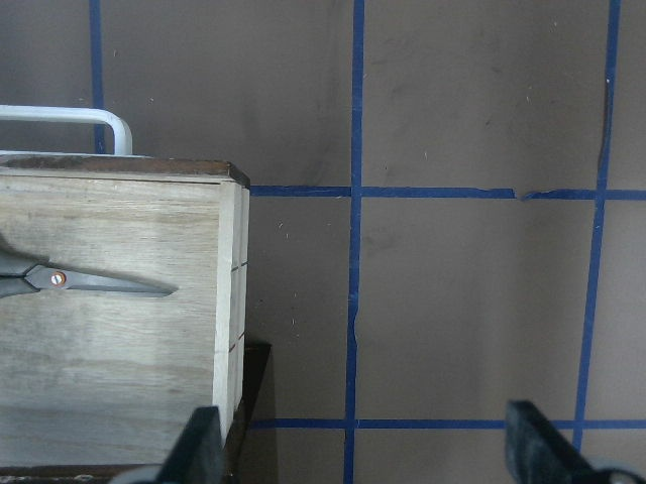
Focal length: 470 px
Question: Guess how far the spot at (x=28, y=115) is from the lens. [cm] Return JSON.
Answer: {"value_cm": 30.2}

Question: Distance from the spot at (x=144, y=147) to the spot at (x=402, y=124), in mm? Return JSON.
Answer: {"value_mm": 245}

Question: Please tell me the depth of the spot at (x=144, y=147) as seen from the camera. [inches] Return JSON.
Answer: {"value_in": 17.5}

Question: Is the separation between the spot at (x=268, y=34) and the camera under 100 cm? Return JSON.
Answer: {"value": true}

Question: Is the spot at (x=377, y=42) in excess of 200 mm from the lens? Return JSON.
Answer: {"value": true}

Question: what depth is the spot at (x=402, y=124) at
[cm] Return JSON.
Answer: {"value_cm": 44.3}

